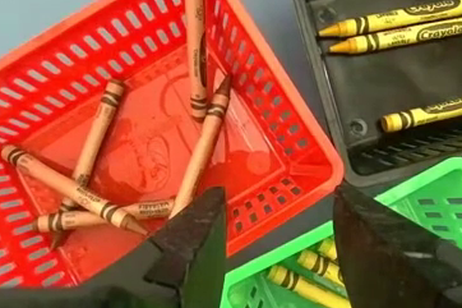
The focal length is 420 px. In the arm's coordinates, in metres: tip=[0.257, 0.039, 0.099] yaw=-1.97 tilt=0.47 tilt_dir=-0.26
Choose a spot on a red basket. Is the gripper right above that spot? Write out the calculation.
Red basket: at (23, 104)
Where the gripper would land: (276, 199)
Gap right in the picture ≈ -0.116 m
Gap up in the picture ≈ 0.042 m
Picture right, in the arm's axes = (cos(yaw), sin(yaw)) = (cos(-1.97), sin(-1.97)) = (-0.389, -0.921)
Picture up, in the arm's axes = (-sin(yaw), cos(yaw)) = (0.921, -0.389)
Move = gap right × picture right + gap up × picture up = -0.116 × (-0.389, -0.921) + 0.042 × (0.921, -0.389) = (0.084, 0.090) m
New position = tip + move = (0.257, 0.039) + (0.084, 0.090) = (0.341, 0.129) m
Length of the move = √(0.084² + 0.090²) = 0.123 m
Lined up (within 0.02 m)? 0.123 ≥ 0.02, so no
